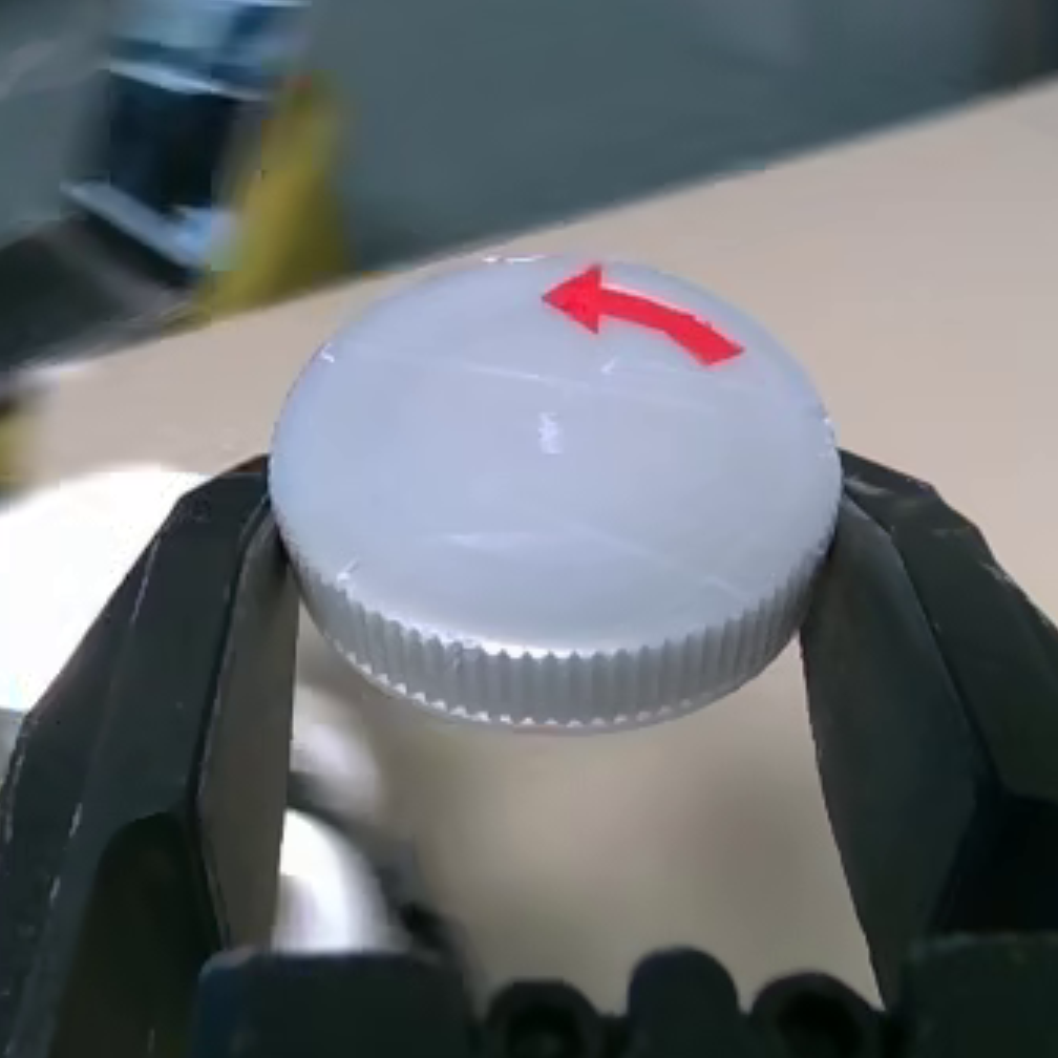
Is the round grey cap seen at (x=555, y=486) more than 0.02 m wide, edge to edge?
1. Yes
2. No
1. Yes
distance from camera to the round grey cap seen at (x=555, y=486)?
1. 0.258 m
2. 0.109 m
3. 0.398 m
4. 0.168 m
2. 0.109 m
